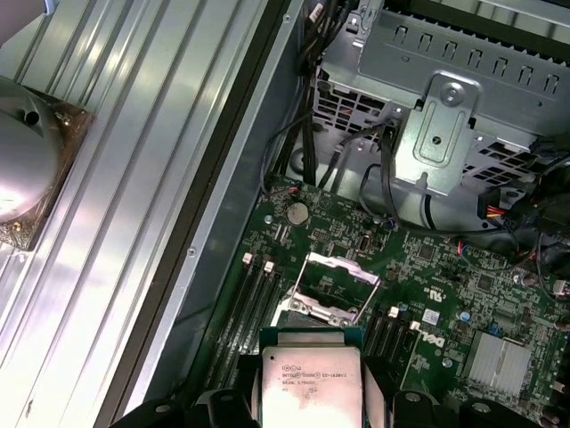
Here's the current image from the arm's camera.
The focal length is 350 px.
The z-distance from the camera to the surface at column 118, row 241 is 0.364 meters.
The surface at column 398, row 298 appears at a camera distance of 0.319 meters.
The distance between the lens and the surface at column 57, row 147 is 0.355 meters.
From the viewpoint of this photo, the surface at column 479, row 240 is 0.333 meters away.
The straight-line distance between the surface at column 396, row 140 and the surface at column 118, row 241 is 0.286 meters.
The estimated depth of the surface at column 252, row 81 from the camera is 0.190 meters.
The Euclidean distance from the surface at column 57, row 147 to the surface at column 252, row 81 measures 0.270 meters.
